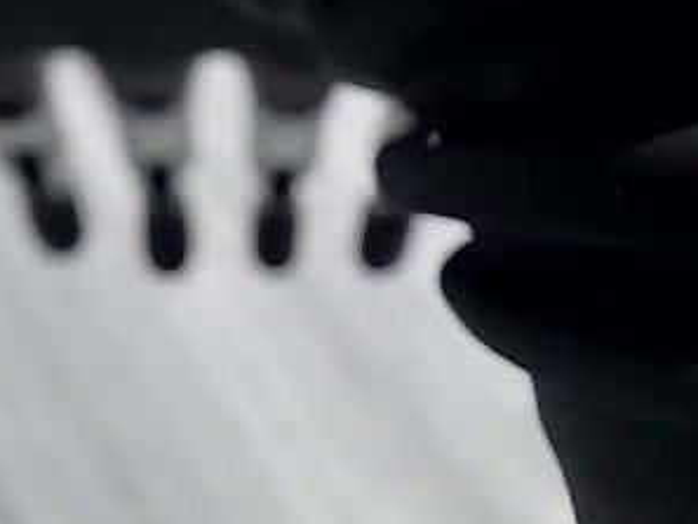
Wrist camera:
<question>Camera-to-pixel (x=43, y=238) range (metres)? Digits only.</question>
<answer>0.153</answer>
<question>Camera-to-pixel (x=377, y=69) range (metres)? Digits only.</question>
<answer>0.079</answer>
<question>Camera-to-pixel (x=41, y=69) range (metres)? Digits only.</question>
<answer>0.108</answer>
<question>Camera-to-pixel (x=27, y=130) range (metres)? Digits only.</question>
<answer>0.122</answer>
